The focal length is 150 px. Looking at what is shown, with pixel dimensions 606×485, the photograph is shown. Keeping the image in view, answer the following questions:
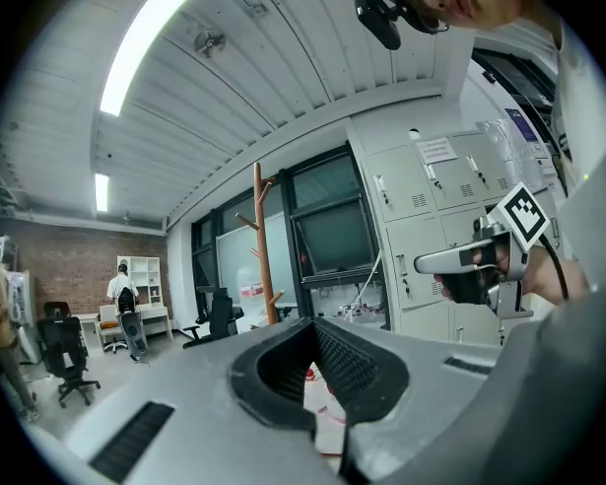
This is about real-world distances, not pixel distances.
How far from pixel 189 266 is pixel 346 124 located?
3.795 m

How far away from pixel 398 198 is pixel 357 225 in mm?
913

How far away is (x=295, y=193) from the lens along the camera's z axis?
2073mm

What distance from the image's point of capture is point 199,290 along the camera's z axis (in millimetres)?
2800

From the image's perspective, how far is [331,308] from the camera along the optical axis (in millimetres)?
1755

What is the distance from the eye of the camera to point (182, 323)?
2677 mm

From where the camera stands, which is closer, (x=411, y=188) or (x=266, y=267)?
(x=266, y=267)

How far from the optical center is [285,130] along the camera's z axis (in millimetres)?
1576

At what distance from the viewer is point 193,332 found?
5.379 feet

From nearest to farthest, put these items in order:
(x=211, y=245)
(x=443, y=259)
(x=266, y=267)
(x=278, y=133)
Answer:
(x=443, y=259) → (x=266, y=267) → (x=278, y=133) → (x=211, y=245)

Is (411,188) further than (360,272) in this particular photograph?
No

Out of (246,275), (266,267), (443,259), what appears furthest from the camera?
(246,275)

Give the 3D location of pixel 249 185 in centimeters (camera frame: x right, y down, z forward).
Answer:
(-86.0, -91.4, 225.9)

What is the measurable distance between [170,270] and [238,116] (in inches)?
145.28

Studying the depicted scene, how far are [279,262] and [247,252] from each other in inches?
24.61

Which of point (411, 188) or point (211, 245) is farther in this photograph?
point (211, 245)

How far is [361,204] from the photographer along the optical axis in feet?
4.972

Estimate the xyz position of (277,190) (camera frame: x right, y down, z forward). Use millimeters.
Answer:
(-391, -786, 2184)

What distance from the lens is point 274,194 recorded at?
2205 millimetres

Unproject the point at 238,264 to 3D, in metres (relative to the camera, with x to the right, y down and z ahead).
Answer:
(-1.057, 0.363, 2.343)

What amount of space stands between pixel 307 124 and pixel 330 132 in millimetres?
286

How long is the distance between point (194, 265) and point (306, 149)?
10.659 ft

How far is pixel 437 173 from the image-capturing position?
59.3cm
